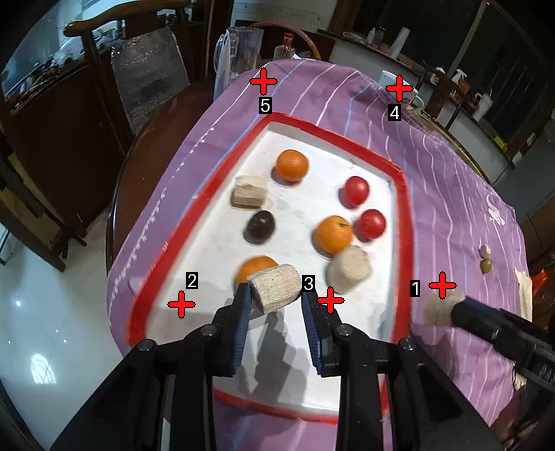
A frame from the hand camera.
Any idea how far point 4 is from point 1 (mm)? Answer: 416 mm
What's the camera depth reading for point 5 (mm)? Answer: 274 mm
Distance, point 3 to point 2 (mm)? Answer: 124 mm
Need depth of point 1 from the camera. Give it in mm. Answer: 207 mm
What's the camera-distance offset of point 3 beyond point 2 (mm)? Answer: 24 mm
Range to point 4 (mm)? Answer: 336 mm
